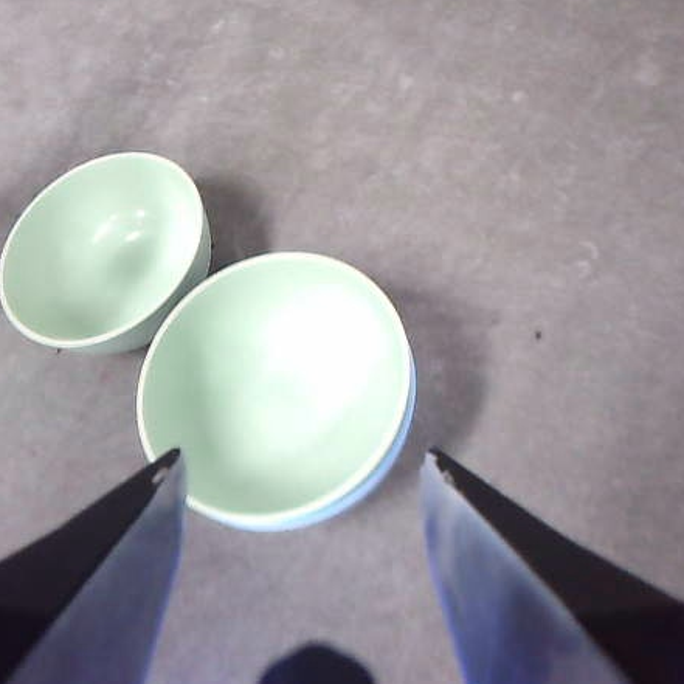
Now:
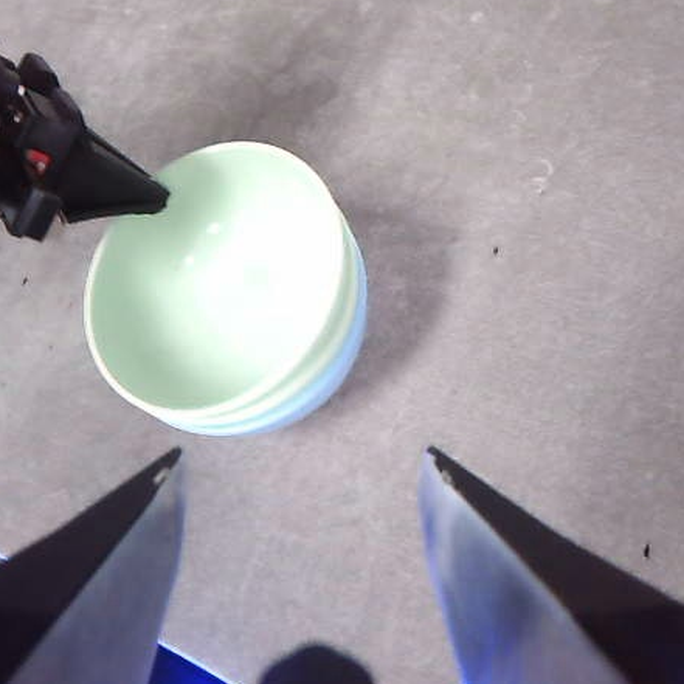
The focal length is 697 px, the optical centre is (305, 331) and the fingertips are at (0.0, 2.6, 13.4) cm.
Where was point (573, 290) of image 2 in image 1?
[620, 381]
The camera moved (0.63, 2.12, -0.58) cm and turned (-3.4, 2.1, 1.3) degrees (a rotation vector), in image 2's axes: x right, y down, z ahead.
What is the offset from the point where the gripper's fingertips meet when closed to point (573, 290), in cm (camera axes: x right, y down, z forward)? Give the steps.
Match in image 1: (620, 381)
Lens distortion: small
Corrected for the turn = (620, 381) rotated by (3.4, -2.1, -1.3) degrees = (590, 332)
Parallax in y = 332 − 290 = 42 px
Pixels from centre = 332 − 331 = 1 px
Depth = (focal length × move down − pixels from centre × move ahead) ÷ parallax = (697 × 2.12 − 1 × (-0.58)) ÷ 42 = (1477.64 − (-0.58)) ÷ 42 = 1478.22 ÷ 42 = 35.2 cm
Right of the camera ≈ 13.4 cm
Down from the camera ≈ -2.0 cm
From the fingertips = (right, down, depth) − fingertips = (13.4, -2.0, 35.2) − (0.0, 2.6, 13.4) = (13.4, -4.6, 21.8) cm
Between the fingers? no
